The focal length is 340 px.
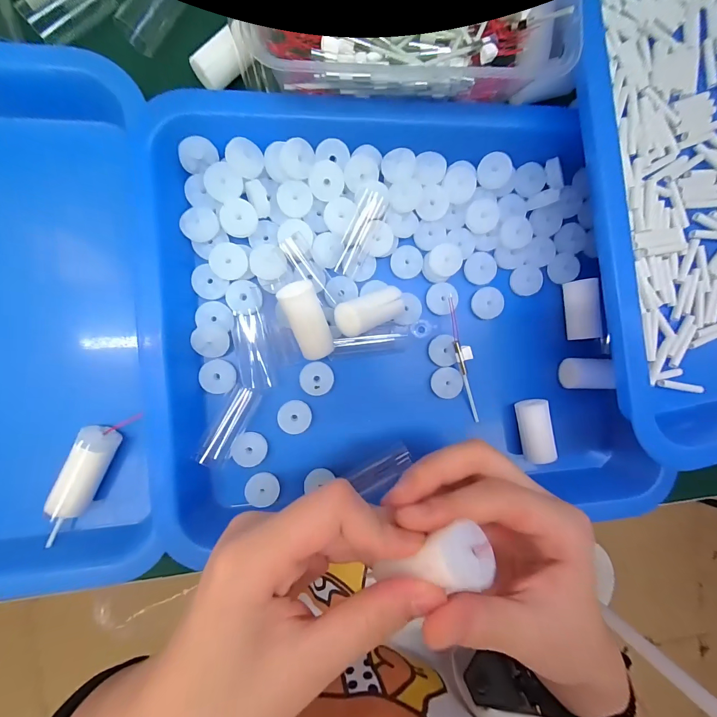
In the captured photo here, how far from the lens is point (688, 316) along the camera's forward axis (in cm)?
21.7

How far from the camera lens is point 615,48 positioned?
20.6cm

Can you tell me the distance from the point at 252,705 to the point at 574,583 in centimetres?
13.5

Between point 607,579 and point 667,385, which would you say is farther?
point 607,579

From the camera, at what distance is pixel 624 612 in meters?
1.292

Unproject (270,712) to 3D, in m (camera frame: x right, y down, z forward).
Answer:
(-0.030, 0.120, 0.114)

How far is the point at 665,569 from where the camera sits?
1246 mm

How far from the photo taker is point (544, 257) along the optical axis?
23.3 cm

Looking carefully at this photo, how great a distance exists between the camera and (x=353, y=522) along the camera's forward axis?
122 millimetres

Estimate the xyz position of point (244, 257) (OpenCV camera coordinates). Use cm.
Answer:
(-6.7, -6.0, 20.0)

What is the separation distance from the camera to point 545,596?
0.472ft

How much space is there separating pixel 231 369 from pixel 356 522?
128 millimetres

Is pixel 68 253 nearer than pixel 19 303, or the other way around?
pixel 19 303

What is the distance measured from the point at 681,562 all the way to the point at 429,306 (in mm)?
1682

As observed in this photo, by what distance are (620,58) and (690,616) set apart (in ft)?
5.866

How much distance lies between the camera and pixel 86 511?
201mm

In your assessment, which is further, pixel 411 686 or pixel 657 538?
pixel 657 538

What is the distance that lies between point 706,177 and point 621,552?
1634 millimetres

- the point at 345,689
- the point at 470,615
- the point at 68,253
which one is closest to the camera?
the point at 470,615

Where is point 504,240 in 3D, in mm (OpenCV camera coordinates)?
(97, -78, 225)

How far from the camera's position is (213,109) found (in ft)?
0.617

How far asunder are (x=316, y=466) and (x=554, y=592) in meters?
0.139

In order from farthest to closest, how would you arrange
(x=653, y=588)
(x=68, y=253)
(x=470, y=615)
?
1. (x=653, y=588)
2. (x=68, y=253)
3. (x=470, y=615)
